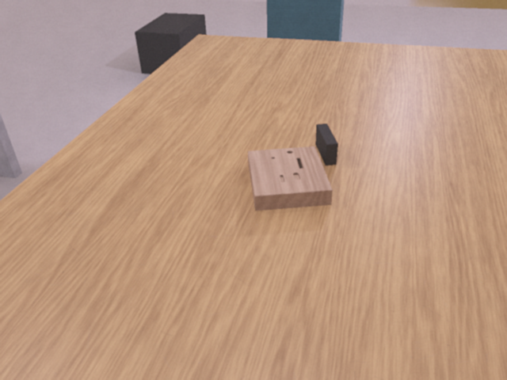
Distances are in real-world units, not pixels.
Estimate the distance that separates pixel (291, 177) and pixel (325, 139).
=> Approx. 86 millimetres
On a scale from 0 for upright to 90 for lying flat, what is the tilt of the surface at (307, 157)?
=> Approx. 90°
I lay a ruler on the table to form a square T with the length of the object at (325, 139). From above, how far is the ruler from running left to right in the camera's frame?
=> Approx. 5°
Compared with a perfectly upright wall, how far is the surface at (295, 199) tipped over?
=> Approx. 0°
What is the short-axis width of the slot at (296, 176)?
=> Approx. 7 millimetres
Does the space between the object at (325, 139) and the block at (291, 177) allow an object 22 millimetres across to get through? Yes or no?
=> No
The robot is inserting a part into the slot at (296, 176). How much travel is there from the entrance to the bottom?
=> Approx. 3 millimetres
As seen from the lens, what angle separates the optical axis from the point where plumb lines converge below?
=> Approx. 55°
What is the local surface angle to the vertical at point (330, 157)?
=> Approx. 0°
